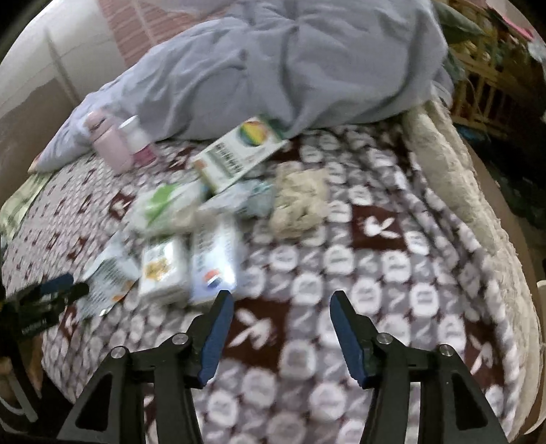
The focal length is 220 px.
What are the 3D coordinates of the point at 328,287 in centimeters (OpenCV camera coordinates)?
(4.3, 5.1, 16.2)

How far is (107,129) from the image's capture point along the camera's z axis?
1.114 feet

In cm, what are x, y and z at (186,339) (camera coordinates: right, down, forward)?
(-3.4, 4.5, 7.2)

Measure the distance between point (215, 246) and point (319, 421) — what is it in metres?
0.17

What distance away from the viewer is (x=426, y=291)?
0.14 metres

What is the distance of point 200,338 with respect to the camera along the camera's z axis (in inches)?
3.00

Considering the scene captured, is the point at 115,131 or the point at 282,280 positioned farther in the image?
the point at 115,131

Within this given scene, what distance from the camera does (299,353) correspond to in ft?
0.44

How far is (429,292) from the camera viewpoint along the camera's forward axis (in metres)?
0.14

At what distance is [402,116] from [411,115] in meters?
0.02

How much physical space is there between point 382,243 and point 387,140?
0.483ft

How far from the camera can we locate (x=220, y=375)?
137 millimetres

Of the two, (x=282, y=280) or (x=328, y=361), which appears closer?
(x=328, y=361)

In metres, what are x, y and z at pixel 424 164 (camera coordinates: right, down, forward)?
(0.158, -0.064, 0.188)

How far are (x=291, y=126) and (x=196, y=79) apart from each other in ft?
0.51

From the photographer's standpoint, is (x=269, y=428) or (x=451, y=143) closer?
(x=269, y=428)

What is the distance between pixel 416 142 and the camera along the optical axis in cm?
19.7

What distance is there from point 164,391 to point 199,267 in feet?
0.48

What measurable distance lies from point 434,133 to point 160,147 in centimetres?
49.2

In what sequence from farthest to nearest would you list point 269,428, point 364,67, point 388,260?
point 364,67
point 388,260
point 269,428

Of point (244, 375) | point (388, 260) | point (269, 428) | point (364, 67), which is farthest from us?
point (364, 67)

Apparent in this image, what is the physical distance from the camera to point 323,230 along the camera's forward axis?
0.657 feet

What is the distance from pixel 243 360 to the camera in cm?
14.2
